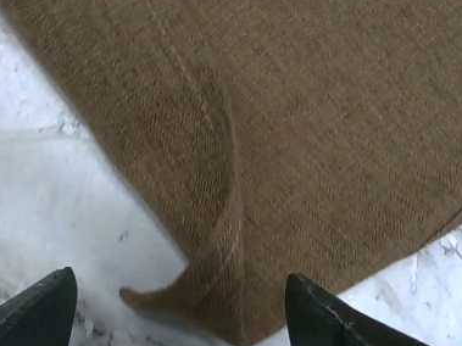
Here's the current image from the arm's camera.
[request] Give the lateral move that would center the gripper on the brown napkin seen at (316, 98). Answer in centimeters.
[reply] Roughly 5.2 cm to the right.
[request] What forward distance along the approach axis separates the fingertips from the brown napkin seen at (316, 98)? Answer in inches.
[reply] 2.8 in forward.
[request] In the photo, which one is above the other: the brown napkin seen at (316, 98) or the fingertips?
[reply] In the photo, the brown napkin seen at (316, 98) is above the fingertips.
